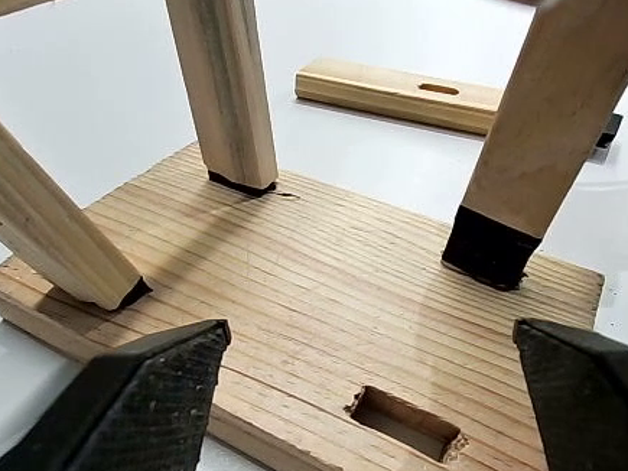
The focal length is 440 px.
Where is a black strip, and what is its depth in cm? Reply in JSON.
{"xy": [484, 247], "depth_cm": 19.4}
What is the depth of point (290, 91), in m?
0.372
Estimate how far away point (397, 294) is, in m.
0.192
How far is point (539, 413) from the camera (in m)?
0.088
